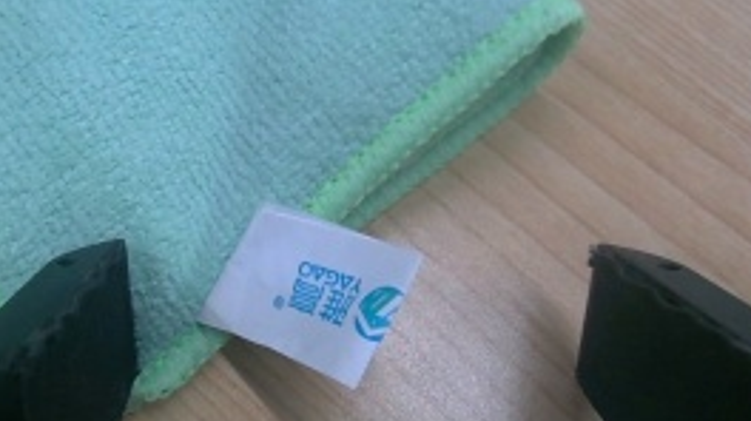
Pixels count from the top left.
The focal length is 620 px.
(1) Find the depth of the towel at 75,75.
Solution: It's 0.107 meters away.
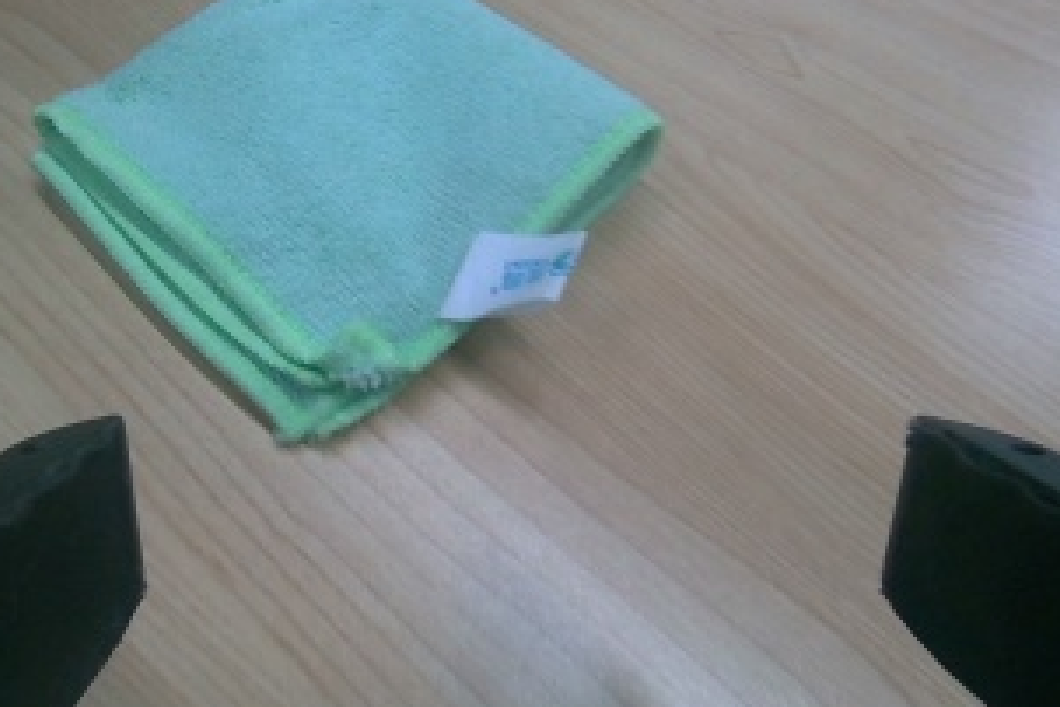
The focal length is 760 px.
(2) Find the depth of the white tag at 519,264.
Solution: It's 0.176 meters away.
